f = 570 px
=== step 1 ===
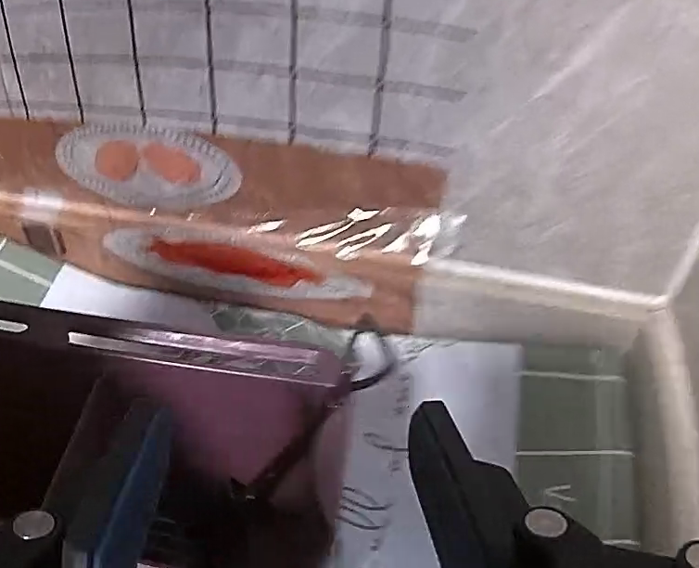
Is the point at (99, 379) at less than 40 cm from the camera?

yes

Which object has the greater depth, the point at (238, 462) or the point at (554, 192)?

point at (554, 192)

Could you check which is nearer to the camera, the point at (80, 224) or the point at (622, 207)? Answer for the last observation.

point at (622, 207)

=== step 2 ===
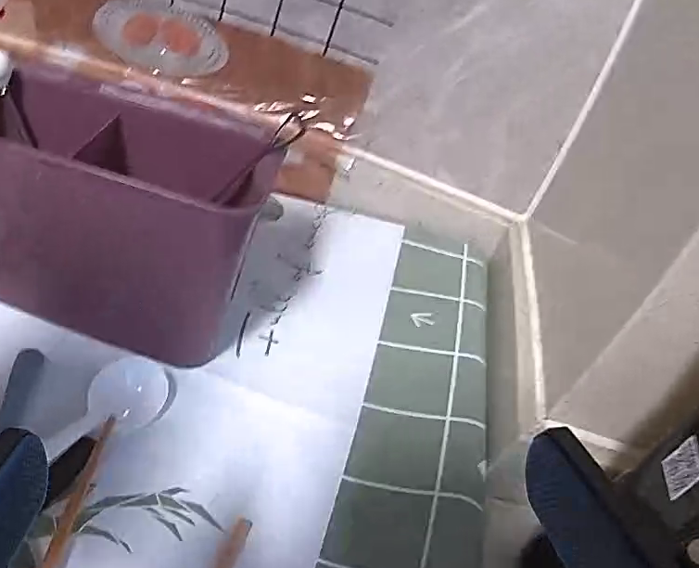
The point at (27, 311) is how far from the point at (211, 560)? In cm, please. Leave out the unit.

17.0

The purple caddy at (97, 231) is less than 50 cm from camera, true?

yes

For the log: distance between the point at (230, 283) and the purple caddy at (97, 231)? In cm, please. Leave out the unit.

6.9

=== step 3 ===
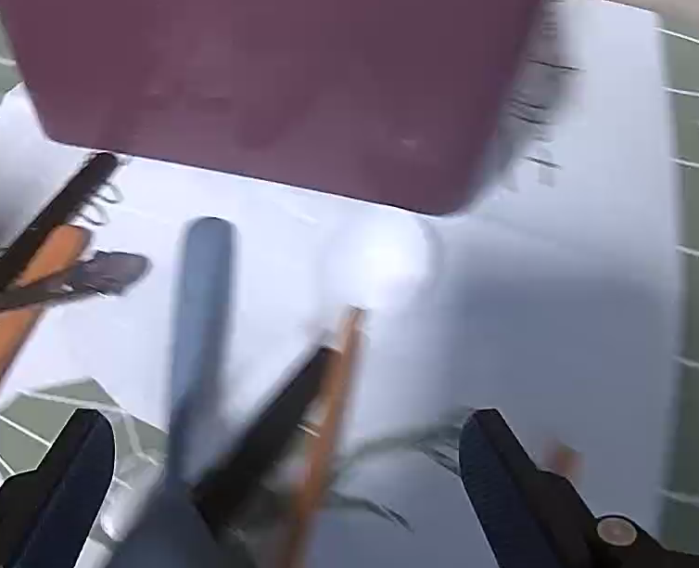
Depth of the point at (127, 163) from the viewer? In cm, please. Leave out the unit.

20.7

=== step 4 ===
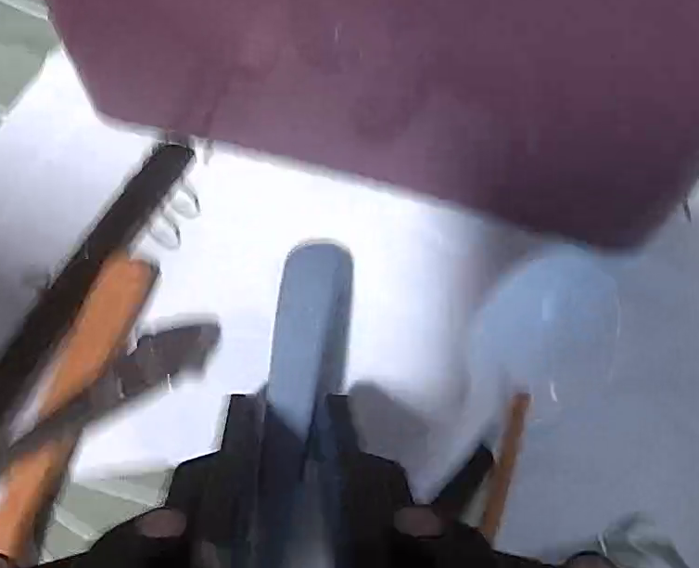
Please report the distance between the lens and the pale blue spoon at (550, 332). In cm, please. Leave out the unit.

14.0

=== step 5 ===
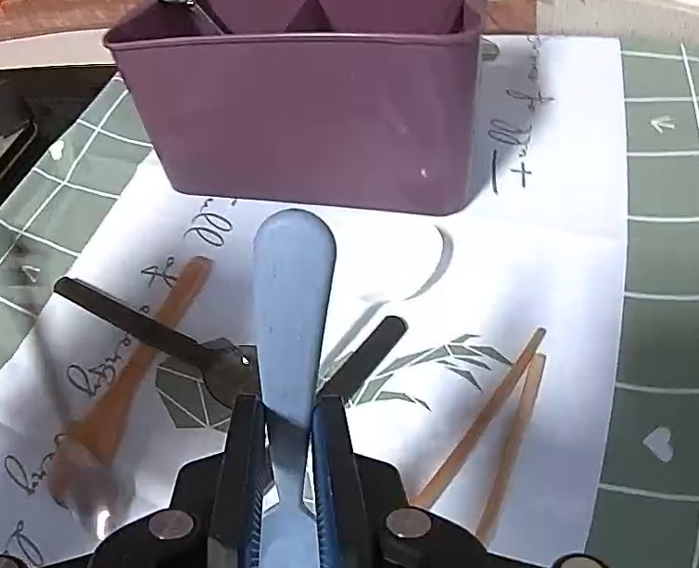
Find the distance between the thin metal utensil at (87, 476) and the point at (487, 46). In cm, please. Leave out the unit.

37.9

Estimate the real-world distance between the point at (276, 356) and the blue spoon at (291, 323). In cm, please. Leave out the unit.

0.9

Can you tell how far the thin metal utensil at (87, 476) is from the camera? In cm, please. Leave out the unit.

23.2

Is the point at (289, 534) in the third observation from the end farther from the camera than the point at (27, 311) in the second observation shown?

no

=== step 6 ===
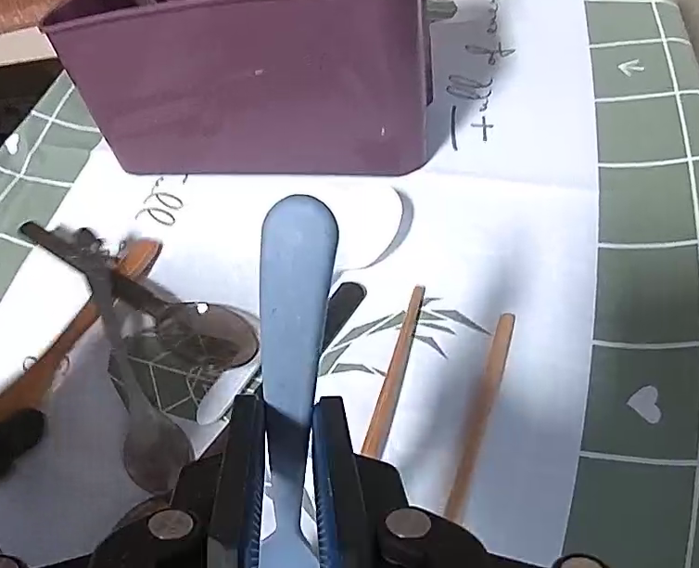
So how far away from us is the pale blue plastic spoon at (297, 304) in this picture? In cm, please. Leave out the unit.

9.7

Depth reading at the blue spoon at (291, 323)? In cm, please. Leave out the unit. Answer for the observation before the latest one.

9.9

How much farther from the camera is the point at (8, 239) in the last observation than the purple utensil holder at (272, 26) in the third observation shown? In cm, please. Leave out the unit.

15.6

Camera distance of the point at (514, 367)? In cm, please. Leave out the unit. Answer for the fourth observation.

13.7

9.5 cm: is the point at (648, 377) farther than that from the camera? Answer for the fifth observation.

yes

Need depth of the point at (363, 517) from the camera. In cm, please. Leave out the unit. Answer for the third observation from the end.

8.5

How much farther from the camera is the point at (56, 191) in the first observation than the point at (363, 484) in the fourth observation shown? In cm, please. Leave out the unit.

23.3

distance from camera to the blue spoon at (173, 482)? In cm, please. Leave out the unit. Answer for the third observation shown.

14.7

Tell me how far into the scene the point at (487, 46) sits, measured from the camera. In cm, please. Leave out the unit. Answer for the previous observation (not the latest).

38.8

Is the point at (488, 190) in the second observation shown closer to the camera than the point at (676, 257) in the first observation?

no

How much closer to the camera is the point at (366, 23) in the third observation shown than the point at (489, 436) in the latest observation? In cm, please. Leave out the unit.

6.5

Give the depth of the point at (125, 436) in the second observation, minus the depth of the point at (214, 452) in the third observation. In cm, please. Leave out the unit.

10.1

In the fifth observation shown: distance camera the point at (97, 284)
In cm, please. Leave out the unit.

30.4

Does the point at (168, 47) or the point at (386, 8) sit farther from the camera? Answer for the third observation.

point at (168, 47)

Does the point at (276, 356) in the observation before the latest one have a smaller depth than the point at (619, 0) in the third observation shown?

yes

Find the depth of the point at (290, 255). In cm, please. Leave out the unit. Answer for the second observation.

39.4

